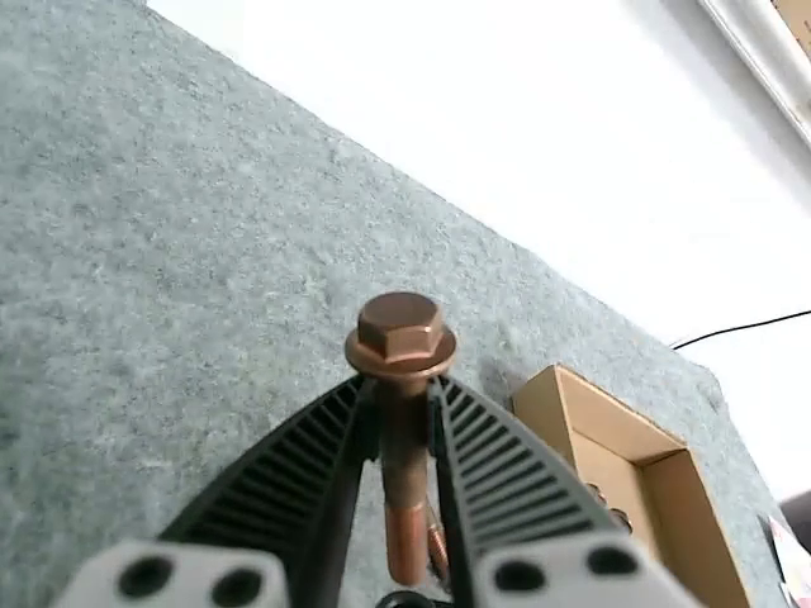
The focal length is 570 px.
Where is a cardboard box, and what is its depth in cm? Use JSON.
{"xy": [643, 469], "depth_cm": 45.1}
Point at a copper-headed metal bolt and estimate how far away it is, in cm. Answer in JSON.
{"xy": [401, 345], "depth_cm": 11.3}
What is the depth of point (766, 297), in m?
0.681
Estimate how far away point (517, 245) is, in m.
0.571
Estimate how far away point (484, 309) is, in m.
0.453
